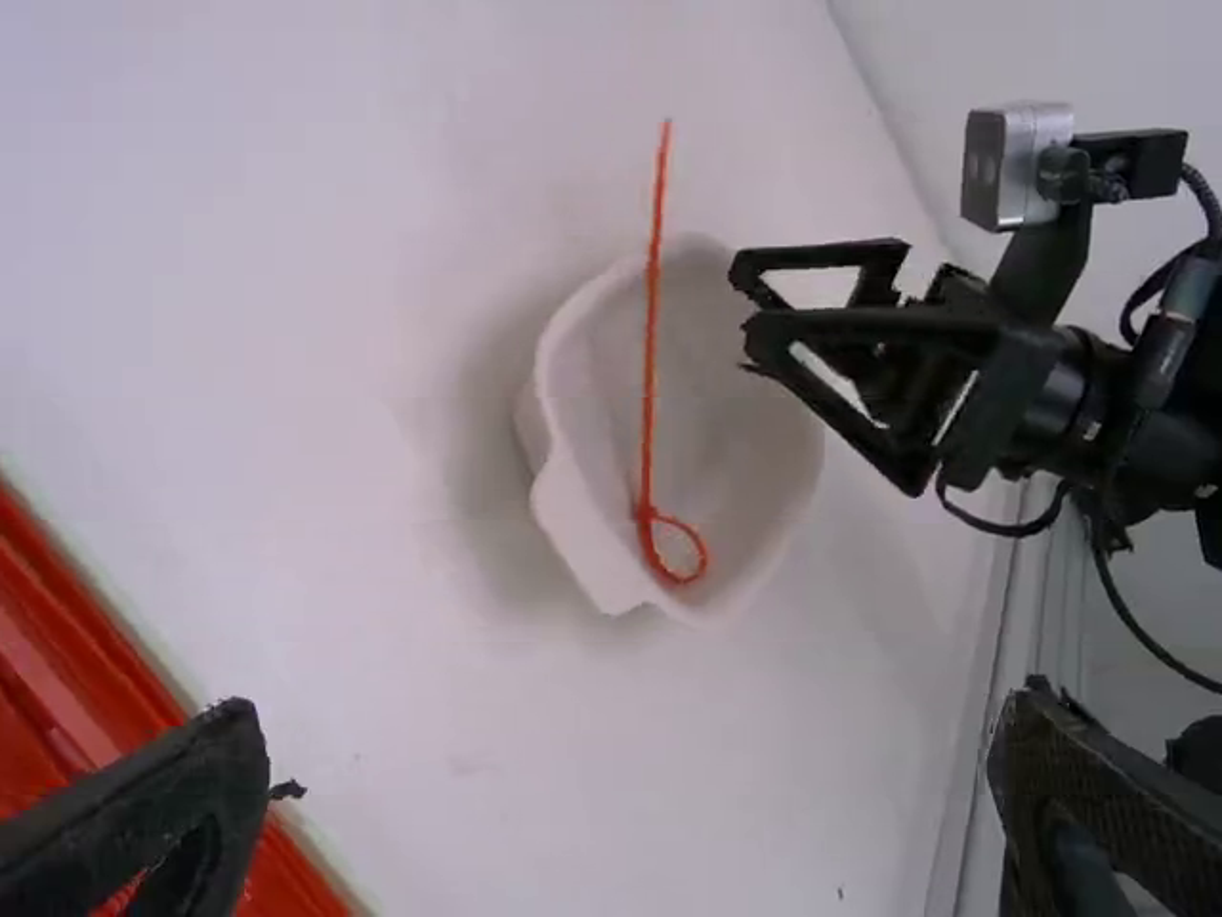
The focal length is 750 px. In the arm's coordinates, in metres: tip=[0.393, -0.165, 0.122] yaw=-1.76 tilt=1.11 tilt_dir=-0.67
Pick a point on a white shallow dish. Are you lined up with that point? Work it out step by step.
White shallow dish: at (736, 444)
Where the gripper would land if lowered straight down: (236, 786)
Offset right in the image ≈ 0.219 m
Offset up in the image ≈ 0.180 m
Image right, in the arm's axes = (cos(yaw), sin(yaw)) = (cos(-1.76), sin(-1.76)) = (-0.188, -0.982)
Image up, in the arm's axes = (-sin(yaw), cos(yaw)) = (0.982, -0.188)
Move = offset right × image right + offset up × image up = 0.219 × (-0.188, -0.982) + 0.180 × (0.982, -0.188) = (0.136, -0.249) m
New position = tip + move = (0.393, -0.165) + (0.136, -0.249) = (0.529, -0.414) m
Distance to move = √(0.136² + (-0.249)²) = 0.284 m
Lined up (within 0.02 m)? 0.284 ≥ 0.02, so no
